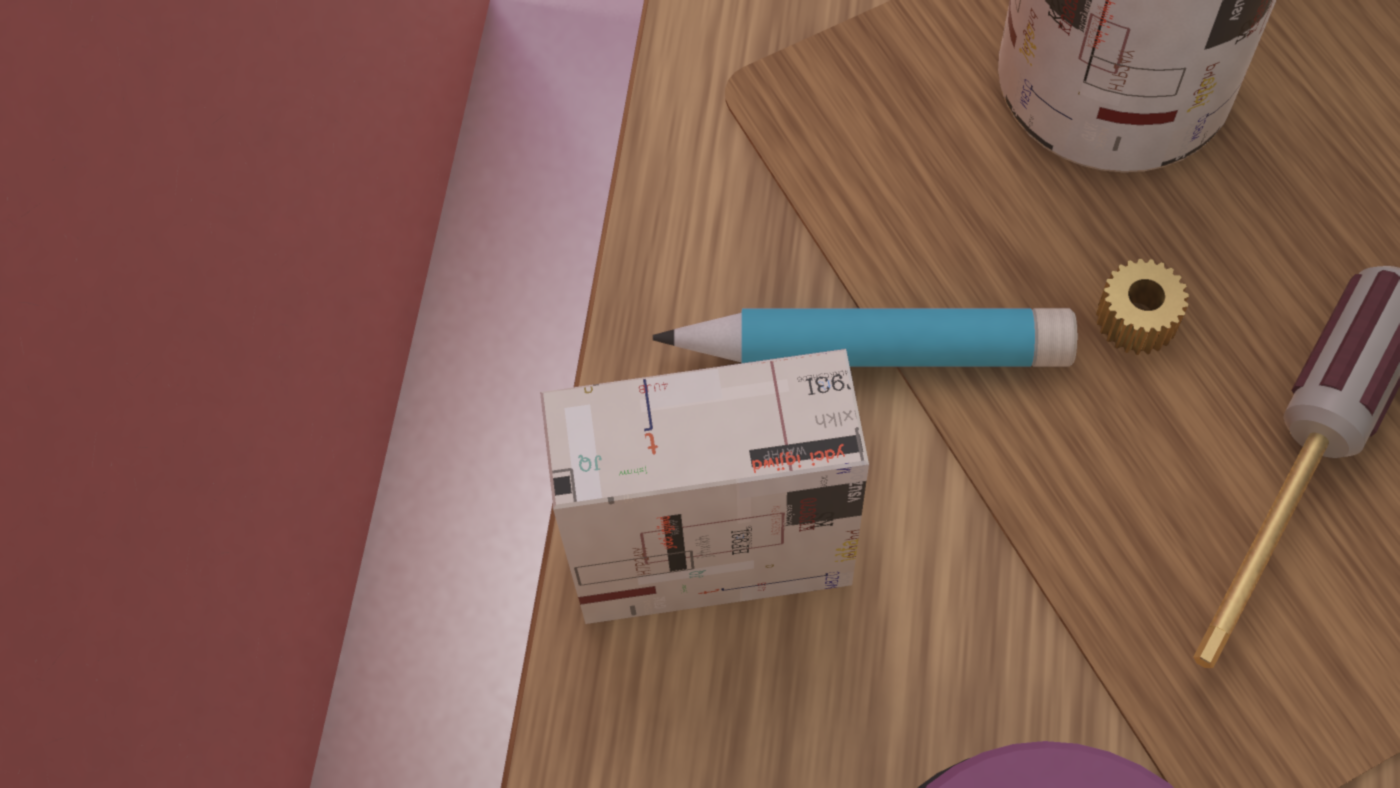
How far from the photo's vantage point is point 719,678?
48.2 centimetres

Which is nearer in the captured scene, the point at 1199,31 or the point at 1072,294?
the point at 1199,31

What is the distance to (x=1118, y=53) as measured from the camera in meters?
0.491

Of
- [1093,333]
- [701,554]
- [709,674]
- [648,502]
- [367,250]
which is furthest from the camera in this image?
[367,250]

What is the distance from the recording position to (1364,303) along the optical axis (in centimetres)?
49.8

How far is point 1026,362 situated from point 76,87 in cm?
39.3

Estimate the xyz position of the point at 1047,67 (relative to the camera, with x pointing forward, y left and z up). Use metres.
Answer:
(0.515, -0.102, 0.095)

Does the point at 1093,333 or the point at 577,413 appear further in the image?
the point at 1093,333

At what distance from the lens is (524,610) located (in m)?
1.149

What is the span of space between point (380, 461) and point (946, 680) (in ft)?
2.503

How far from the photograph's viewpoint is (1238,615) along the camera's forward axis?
468 millimetres

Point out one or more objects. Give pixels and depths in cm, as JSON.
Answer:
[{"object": "gear", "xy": [1146, 292], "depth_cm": 51.9}, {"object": "screwdriver", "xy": [1326, 418], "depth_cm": 48.4}]

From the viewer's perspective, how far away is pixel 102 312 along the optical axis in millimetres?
726

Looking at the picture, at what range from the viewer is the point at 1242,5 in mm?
474

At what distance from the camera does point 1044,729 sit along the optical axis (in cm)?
47.3

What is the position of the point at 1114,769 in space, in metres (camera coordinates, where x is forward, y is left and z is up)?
(0.364, -0.086, -0.077)

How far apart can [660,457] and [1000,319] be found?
136 millimetres

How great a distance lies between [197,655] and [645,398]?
530 mm
